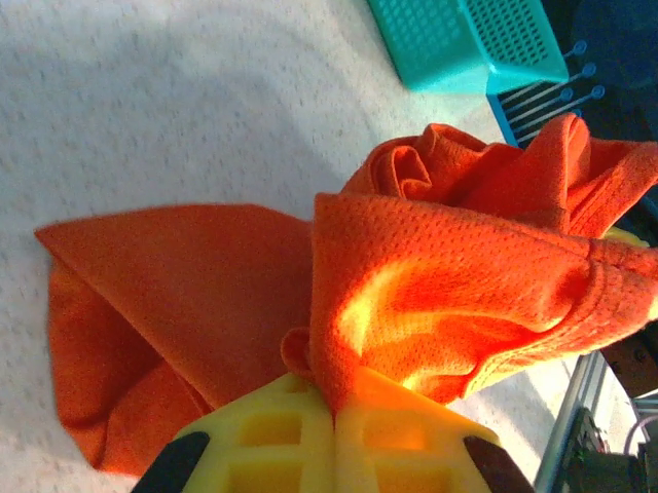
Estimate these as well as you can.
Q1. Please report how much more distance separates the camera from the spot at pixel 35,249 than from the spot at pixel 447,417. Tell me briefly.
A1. 12.2cm farther.

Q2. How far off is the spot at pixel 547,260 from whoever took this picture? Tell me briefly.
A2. Maybe 8.0cm.

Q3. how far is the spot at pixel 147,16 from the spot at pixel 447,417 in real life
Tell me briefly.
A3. I'd say 30.4cm.

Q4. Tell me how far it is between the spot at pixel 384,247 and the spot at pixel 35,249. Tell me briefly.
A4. Looks like 19.2cm.

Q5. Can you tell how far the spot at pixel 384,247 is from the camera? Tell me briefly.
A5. Roughly 7.1cm from the viewpoint.

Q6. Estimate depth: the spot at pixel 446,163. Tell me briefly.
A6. Estimated at 12.2cm.

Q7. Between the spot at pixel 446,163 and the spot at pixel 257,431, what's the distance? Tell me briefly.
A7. Approximately 9.1cm.

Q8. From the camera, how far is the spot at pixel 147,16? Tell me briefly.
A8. About 26.5cm from the camera.

